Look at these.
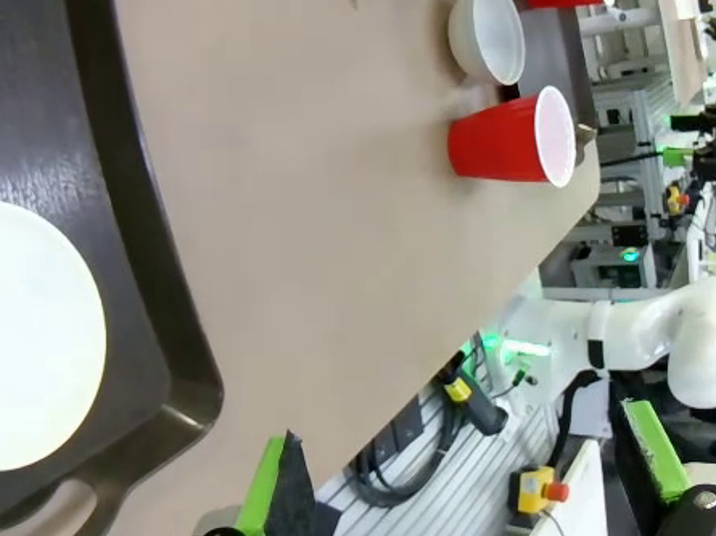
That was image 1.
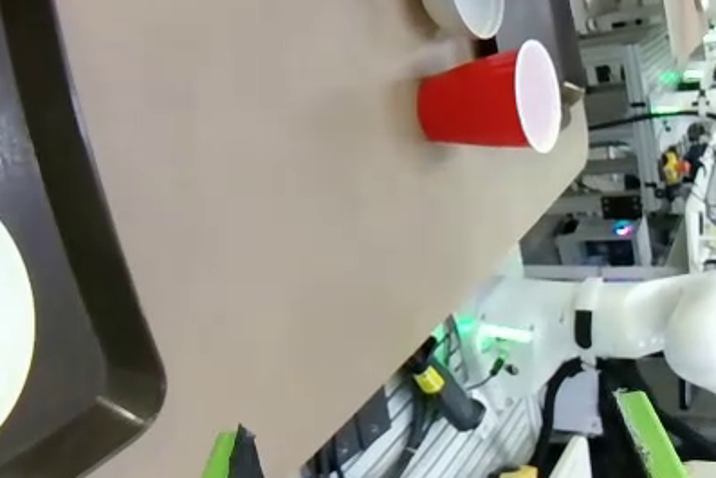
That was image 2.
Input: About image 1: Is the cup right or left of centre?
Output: Right
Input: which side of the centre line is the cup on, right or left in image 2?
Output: Right
